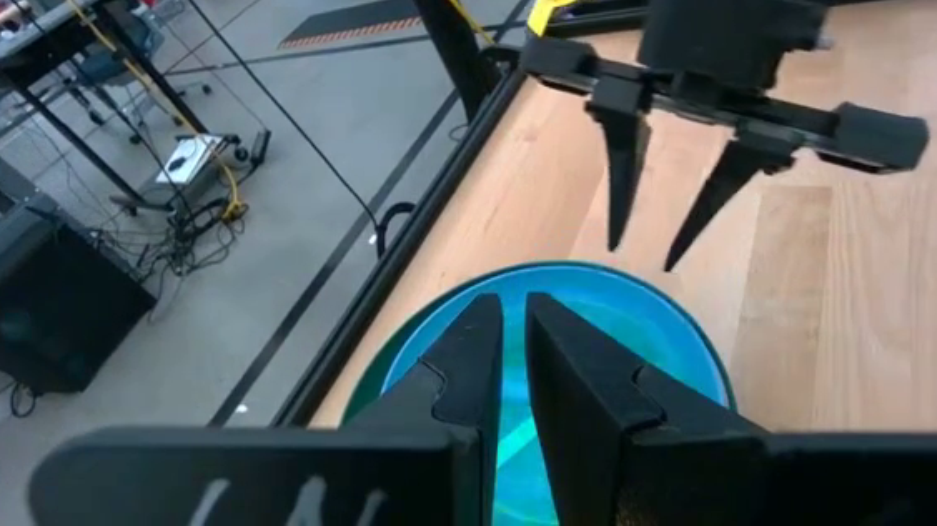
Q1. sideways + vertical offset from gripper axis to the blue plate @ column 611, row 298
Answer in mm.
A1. 86 mm right, 104 mm down.

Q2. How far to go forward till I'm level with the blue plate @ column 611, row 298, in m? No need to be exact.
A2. 0.22 m.

